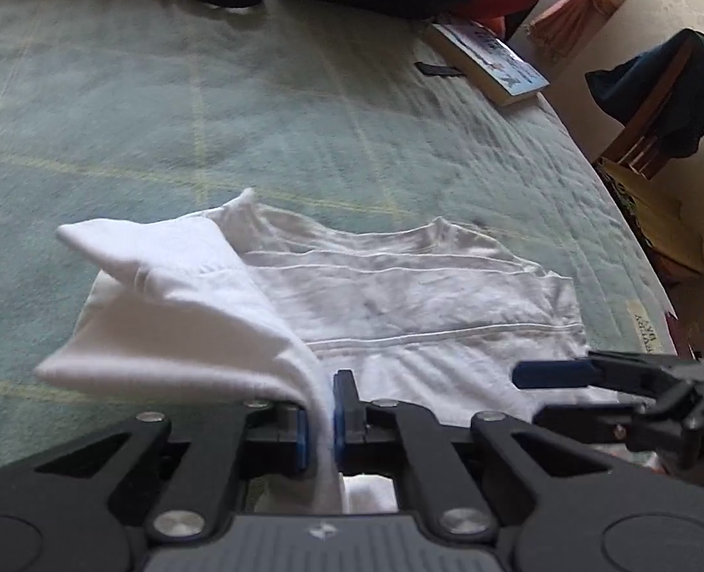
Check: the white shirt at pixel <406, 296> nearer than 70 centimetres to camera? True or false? true
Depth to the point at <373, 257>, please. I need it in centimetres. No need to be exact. 35 centimetres
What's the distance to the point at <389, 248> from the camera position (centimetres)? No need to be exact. 37 centimetres
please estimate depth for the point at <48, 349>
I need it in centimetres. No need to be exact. 20 centimetres
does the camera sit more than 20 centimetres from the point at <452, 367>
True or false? true
